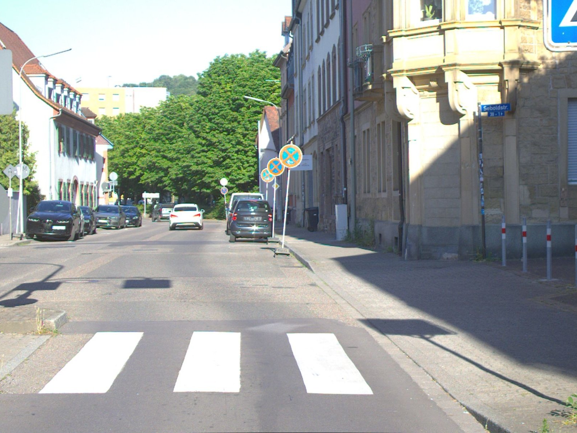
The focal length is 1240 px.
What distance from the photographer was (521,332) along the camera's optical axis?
43.4 feet

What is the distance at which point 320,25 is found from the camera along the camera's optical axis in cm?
5641

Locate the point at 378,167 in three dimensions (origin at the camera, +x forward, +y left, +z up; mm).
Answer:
(36094, -2614, 1427)

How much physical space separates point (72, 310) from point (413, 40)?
496 inches

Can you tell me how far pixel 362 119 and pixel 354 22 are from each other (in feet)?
17.2

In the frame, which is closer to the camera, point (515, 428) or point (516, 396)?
point (515, 428)

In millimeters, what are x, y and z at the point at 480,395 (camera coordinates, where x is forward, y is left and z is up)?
(9642, -1498, -1387)

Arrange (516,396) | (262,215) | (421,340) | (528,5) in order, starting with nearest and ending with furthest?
(516,396) < (421,340) < (528,5) < (262,215)

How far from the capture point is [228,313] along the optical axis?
1608cm

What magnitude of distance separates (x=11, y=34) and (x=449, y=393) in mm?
72397

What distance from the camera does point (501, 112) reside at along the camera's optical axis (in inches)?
989

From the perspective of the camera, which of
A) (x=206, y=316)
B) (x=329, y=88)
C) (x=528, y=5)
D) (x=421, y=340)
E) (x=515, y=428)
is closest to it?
(x=515, y=428)

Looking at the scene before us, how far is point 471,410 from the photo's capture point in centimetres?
904

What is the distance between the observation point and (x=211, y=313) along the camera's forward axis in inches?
634

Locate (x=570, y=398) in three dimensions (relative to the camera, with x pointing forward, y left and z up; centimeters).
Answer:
(917, -209, -134)

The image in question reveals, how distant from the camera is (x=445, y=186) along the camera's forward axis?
86.9 ft

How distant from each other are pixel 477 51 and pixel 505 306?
10317 mm

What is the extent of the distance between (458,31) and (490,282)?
7.23m

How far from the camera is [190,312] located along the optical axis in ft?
52.9

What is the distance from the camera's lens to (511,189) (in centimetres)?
2577

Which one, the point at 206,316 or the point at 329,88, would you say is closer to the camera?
the point at 206,316

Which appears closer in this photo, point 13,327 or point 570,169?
point 13,327

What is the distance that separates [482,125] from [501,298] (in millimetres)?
8856
